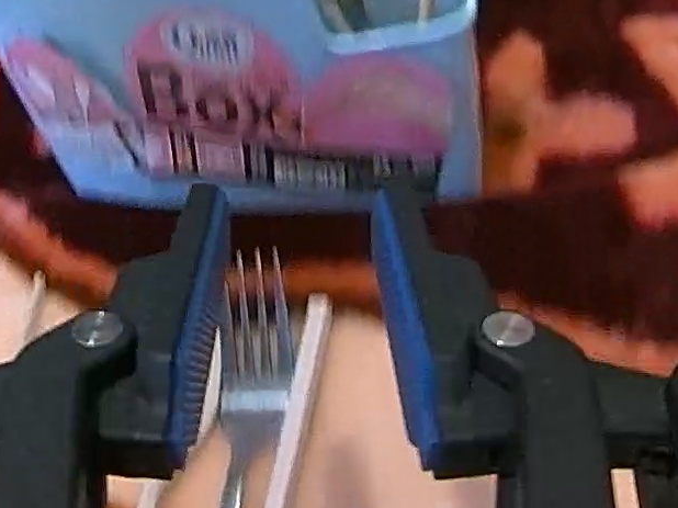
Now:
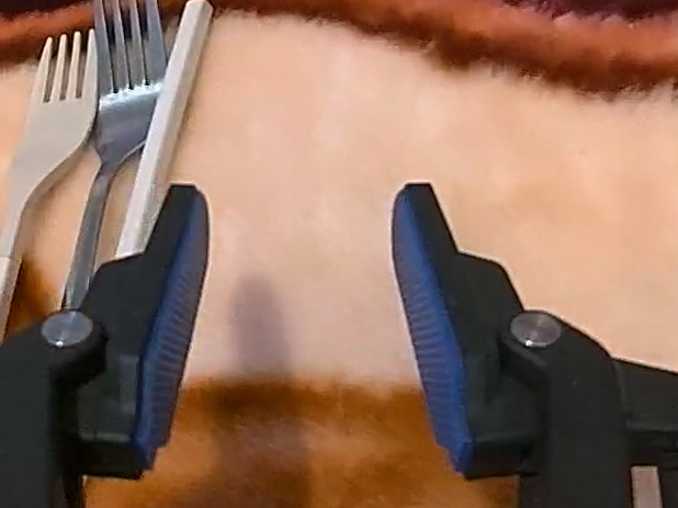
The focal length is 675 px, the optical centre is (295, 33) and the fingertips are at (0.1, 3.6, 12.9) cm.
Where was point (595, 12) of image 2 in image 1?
[670, 342]
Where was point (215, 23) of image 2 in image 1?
[336, 320]
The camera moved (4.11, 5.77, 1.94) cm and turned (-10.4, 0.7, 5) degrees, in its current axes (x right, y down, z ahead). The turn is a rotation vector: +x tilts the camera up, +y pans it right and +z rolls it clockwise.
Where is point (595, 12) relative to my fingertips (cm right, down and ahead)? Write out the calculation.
In image 1: (670, 342)
Lens distortion: too large to triangulate
Depth ≈ 16.0 cm
Right of the camera ≈ 7.6 cm
Down from the camera ≈ -0.5 cm
Offset = (right, down, depth) - fingertips = (7.6, -0.5, 16.0) - (0.1, 3.6, 12.9) = (7.5, -4.1, 3.1) cm
If I closed now, would that point be between the fingertips? no
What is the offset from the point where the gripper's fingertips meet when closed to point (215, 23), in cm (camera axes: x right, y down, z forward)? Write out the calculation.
In image 1: (336, 320)
Lens distortion: too large to triangulate
Depth ≈ 20.1 cm
Right of the camera = (x - centre x) · depth / focal length = (215 - 295) · 20.1 / 675 = -2.4 cm
Down from the camera = (y - centre y) · depth / focal length = (23 - 33) · 20.1 / 675 = -0.3 cm
Offset = (right, down, depth) - fingertips = (-2.4, -0.3, 20.1) - (0.1, 3.6, 12.9) = (-2.5, -3.9, 7.2) cm
If I closed now, would that point be between the fingertips? no
